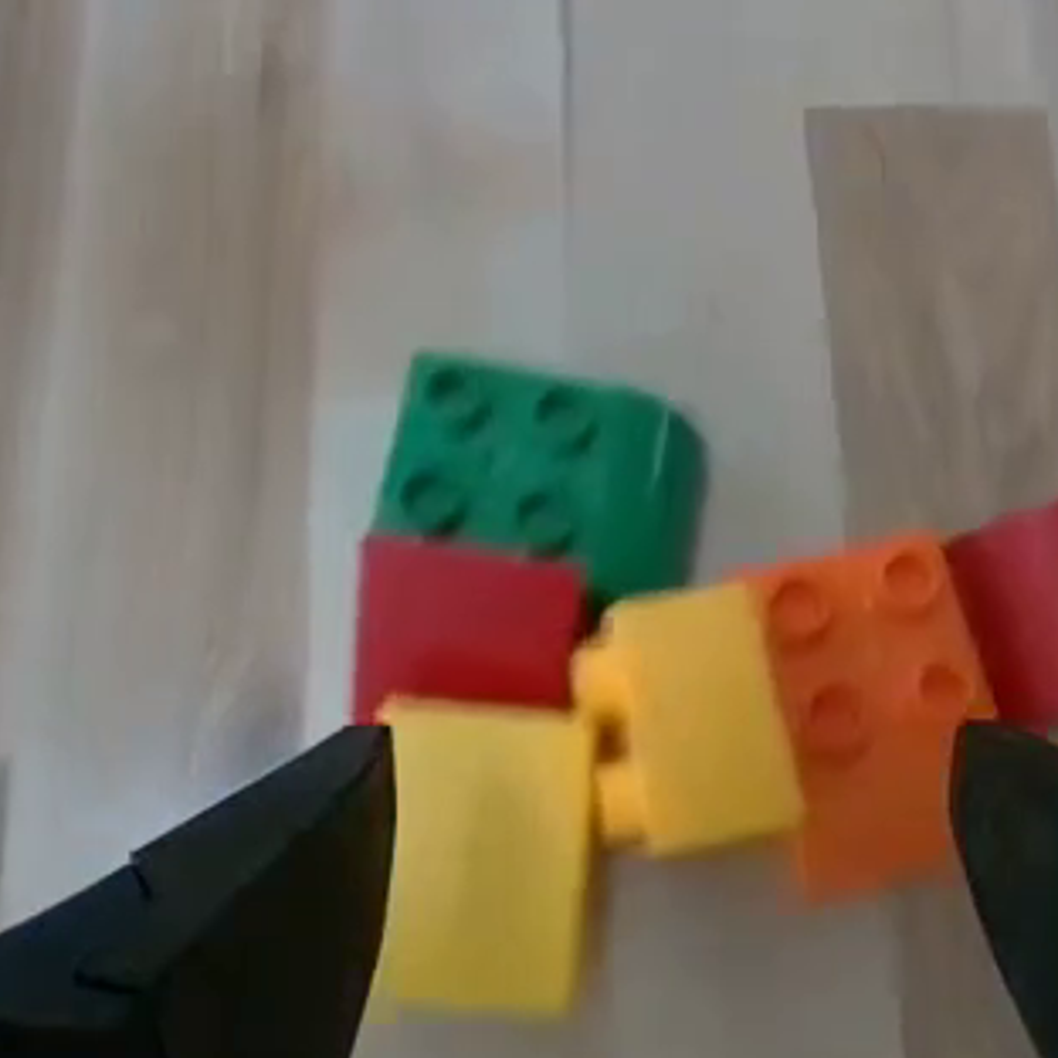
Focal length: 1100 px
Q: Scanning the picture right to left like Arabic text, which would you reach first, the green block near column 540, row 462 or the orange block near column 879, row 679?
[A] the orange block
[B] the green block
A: [A] the orange block
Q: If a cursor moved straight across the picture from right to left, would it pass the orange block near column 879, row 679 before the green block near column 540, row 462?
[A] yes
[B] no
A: [A] yes
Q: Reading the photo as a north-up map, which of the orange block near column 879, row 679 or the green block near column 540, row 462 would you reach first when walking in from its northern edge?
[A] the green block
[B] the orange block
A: [A] the green block
